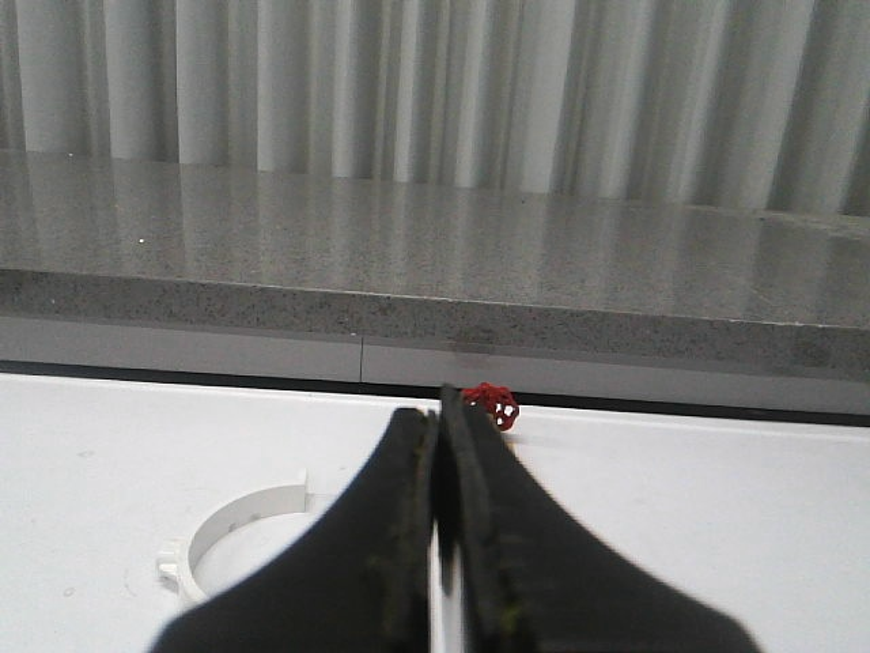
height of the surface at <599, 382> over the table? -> 2.3 centimetres
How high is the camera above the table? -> 27.7 centimetres
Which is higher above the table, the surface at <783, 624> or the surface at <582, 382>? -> the surface at <582, 382>
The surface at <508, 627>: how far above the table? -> 22.9 centimetres
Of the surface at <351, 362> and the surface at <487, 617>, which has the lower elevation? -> the surface at <351, 362>
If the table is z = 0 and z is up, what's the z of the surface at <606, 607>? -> 23.1 centimetres
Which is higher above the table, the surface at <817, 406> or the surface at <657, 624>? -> the surface at <657, 624>
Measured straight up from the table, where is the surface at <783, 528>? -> 0.0 centimetres
